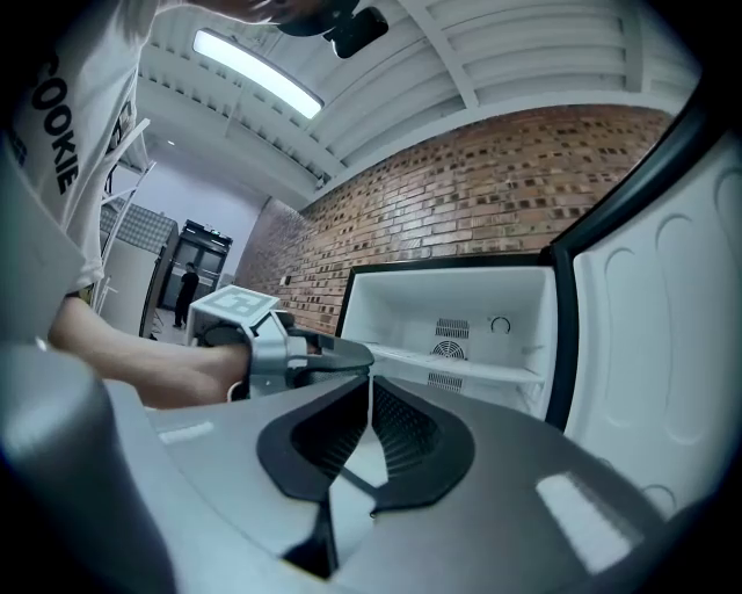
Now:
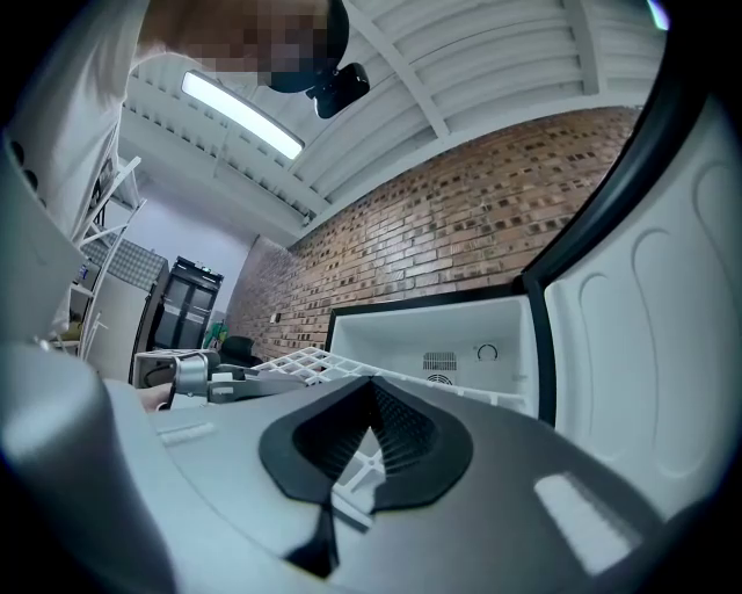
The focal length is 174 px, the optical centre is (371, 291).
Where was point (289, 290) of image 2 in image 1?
[300, 253]
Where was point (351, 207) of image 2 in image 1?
[369, 171]
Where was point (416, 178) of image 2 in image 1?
[441, 146]
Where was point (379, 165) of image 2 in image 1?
[401, 130]
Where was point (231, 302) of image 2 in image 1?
[240, 265]
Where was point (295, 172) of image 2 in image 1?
[311, 132]
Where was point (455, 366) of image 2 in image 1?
[467, 334]
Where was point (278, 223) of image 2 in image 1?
[291, 185]
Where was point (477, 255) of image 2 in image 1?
[497, 231]
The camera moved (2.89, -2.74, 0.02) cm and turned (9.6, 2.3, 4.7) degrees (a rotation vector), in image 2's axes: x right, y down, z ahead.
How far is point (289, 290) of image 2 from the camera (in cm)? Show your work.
Same point in image 1: (300, 253)
Lens distortion: small
With the camera's turn undone = (300, 253) rotated by (-9.6, -2.3, -4.7) degrees = (291, 288)
Disparity in x = 291 - 289 = 2 px, too small to triangulate
Depth by eye ~ 169.1 cm
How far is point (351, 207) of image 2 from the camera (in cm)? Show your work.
Same point in image 1: (369, 171)
Lens distortion: too large to triangulate
Depth by eye ~ 149.1 cm
